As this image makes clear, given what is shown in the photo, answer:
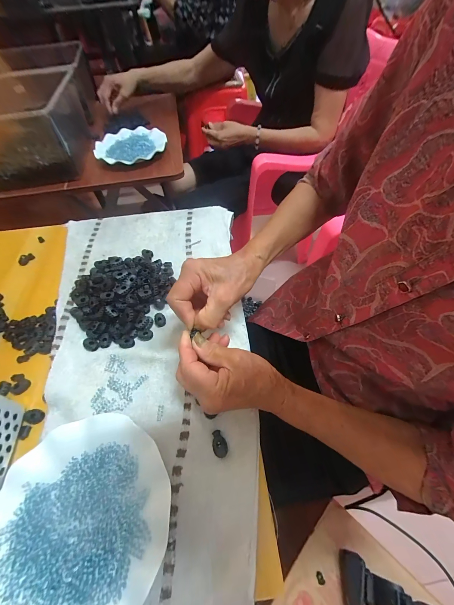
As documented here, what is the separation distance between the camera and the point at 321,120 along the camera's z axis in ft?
2.19

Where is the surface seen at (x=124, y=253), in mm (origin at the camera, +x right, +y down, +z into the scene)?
(-200, -97, 468)

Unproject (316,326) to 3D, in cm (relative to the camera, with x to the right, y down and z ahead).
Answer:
(12.5, 3.3, 33.3)

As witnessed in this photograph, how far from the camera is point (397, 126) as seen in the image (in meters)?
0.20

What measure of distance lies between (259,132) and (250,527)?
86.8cm

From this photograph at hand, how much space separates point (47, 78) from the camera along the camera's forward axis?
63.7 cm

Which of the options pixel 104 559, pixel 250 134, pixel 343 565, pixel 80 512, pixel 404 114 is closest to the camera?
pixel 404 114

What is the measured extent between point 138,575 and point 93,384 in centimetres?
20.3

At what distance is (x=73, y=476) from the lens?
0.872 feet

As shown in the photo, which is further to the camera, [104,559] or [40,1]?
[40,1]

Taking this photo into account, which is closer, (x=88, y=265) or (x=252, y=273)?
(x=252, y=273)

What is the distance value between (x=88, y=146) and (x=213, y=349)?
2.558 ft

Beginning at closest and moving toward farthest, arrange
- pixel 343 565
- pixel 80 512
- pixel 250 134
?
pixel 80 512
pixel 343 565
pixel 250 134

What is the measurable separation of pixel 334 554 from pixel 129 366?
492mm

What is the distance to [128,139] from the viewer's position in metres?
0.63

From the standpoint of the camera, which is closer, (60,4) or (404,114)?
(404,114)

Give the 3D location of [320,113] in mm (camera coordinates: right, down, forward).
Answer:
(255, -520, 654)

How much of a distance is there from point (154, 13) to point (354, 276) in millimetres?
1990

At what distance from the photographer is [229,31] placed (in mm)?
700

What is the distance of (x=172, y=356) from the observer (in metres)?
0.35

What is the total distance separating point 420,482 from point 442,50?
0.36 meters

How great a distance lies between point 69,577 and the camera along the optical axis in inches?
8.57

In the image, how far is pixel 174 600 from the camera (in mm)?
218
